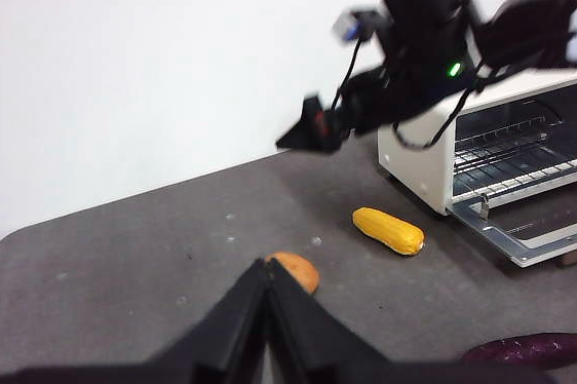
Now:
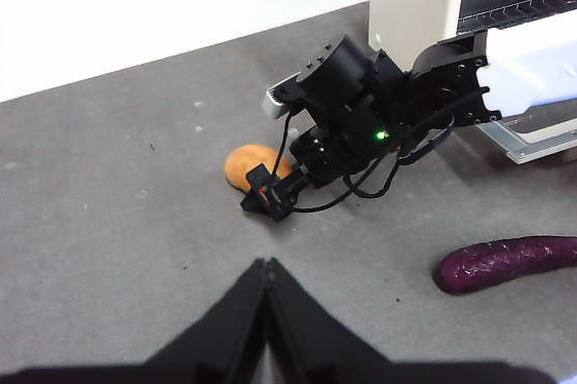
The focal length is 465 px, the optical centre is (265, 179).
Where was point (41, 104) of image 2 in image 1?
[89, 220]
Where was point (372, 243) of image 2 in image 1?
[396, 344]
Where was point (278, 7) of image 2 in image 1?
hidden
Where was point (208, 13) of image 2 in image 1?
[237, 139]
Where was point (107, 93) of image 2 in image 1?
[148, 209]
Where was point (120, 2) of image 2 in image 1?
[163, 132]
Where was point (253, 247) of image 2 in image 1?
hidden
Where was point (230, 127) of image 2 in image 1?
[259, 238]
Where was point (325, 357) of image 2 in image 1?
on the gripper
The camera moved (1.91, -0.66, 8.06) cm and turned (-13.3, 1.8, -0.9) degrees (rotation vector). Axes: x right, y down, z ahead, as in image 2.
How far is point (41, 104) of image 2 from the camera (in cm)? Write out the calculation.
Same point in image 1: (89, 220)
Lens distortion: small
Corrected for the turn = (89, 220) rotated by (13.3, -1.8, 0.9) degrees = (71, 108)
Parallax in x = 71 − 41 = 30 px
Pixels from centre = 71 − 265 = -194 px
Depth = (focal length × move right − pixels from centre × move ahead) / parallax = (465 × 1.91 − (-194) × 8.06) / 30 = (888.15 − (-1563.64)) / 30 = 2451.79 / 30 = 81.7 cm
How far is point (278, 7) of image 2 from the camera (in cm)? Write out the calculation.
Same point in image 1: hidden, so can't triangulate
Depth by eye ≈ 93.1 cm
